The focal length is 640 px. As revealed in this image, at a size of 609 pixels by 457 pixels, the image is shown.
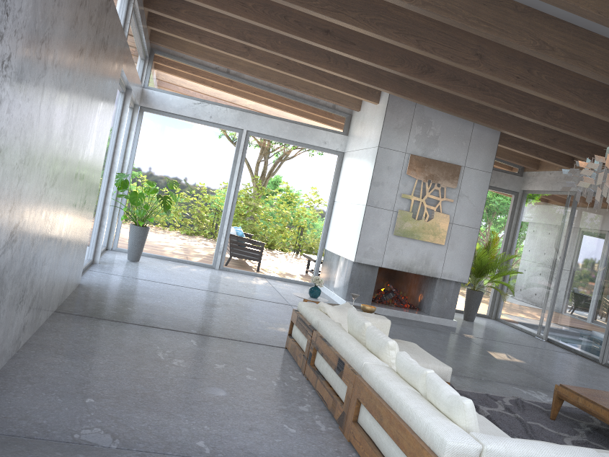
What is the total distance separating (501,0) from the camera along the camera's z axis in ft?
20.4

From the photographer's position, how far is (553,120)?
8981 mm

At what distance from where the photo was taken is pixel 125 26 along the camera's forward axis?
7591 millimetres

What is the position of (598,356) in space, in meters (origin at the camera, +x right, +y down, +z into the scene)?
(4.69, 2.04, 10.21)

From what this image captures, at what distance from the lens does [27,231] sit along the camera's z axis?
167 inches

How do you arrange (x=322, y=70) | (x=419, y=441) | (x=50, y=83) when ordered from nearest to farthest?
(x=419, y=441)
(x=50, y=83)
(x=322, y=70)

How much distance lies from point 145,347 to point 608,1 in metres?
4.77

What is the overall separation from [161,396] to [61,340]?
4.38 ft

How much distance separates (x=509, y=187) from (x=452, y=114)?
3.74m

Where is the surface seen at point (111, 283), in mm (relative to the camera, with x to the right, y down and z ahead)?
(-2498, 713, 8249)

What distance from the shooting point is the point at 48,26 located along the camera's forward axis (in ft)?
12.1

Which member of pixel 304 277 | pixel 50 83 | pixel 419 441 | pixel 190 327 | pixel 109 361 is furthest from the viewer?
pixel 304 277

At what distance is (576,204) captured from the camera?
11.4 meters

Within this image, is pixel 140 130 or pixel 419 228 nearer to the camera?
pixel 419 228

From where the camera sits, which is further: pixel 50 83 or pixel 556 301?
pixel 556 301

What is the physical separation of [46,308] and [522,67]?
583 centimetres

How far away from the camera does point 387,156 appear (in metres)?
10.4

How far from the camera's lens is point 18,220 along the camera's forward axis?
12.8 feet

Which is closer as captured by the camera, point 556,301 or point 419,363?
point 419,363

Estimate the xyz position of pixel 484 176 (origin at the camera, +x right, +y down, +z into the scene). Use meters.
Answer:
(3.03, -0.87, 10.76)

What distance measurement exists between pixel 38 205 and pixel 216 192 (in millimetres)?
7633

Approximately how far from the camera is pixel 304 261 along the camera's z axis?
1245 cm

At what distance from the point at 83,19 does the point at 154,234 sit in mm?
7404
